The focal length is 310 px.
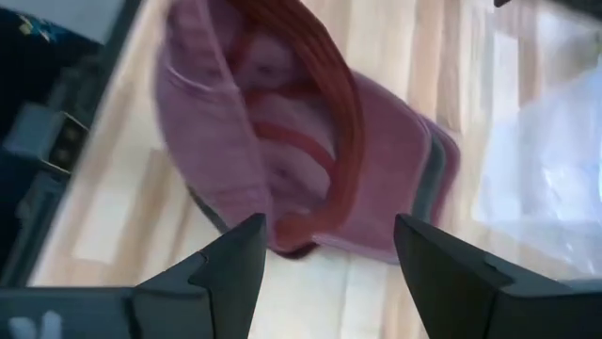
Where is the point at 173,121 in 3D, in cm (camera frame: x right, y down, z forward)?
(-7.5, -2.9, 17.8)

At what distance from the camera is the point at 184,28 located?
15.2 centimetres

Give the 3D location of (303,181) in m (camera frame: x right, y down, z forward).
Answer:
(0.001, 0.009, 0.273)

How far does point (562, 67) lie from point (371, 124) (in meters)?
0.393

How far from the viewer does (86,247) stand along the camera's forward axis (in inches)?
10.31

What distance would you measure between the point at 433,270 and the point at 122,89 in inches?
12.70

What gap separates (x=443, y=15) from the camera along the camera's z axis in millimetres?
431

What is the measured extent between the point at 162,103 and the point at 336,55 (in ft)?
0.489

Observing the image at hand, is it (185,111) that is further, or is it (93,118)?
(93,118)

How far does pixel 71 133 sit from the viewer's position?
24.9 centimetres

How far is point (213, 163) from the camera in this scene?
0.172 m

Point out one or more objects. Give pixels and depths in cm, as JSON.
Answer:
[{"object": "hat", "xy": [293, 151], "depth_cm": 26.6}]

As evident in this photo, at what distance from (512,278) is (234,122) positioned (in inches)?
5.32

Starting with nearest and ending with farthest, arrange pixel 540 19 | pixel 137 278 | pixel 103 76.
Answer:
pixel 137 278, pixel 103 76, pixel 540 19

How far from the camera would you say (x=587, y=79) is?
474 millimetres

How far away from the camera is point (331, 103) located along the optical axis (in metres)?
0.288

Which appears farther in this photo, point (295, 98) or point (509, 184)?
point (509, 184)

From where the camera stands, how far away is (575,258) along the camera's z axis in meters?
0.391
